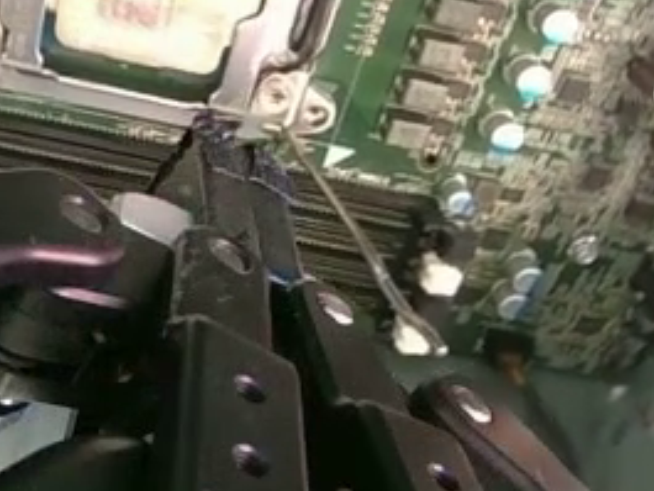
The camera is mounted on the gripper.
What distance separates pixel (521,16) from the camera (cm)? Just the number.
23.5

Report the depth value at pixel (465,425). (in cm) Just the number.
11.6

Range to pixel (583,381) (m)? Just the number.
0.299

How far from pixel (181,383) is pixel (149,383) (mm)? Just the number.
9

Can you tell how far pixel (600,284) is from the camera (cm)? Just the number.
28.3

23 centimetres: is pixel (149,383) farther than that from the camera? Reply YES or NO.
NO

